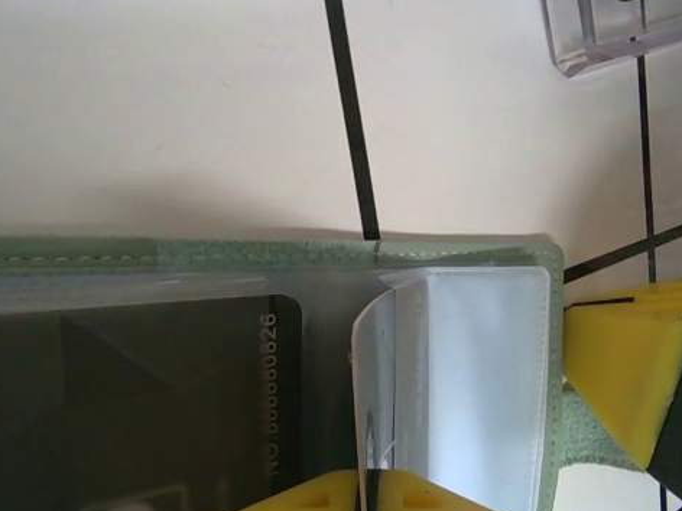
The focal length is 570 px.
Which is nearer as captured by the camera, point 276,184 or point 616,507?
point 276,184

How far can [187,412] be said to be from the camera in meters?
0.094

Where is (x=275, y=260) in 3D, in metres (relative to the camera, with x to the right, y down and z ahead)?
(-0.012, 0.001, 0.106)

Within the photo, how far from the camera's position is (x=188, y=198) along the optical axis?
9.8 cm

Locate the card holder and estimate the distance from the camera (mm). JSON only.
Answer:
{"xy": [188, 253], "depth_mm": 98}

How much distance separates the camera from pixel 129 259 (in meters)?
0.093

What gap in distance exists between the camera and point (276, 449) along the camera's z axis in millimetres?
102

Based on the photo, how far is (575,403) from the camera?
14.9cm

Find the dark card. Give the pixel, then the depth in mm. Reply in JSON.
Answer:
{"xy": [87, 419], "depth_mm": 85}

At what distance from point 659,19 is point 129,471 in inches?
6.98

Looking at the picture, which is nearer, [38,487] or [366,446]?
[38,487]

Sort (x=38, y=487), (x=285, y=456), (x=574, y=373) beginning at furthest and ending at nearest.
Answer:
(x=574, y=373) → (x=285, y=456) → (x=38, y=487)

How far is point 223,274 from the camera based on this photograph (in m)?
0.101

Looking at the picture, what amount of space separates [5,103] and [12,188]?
1.2 centimetres

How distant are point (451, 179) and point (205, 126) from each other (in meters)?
0.056

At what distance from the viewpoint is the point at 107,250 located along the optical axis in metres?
0.091

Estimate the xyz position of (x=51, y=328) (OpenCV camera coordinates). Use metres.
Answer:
(-0.043, 0.011, 0.085)

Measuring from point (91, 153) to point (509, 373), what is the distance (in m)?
0.099

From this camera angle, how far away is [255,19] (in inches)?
4.02
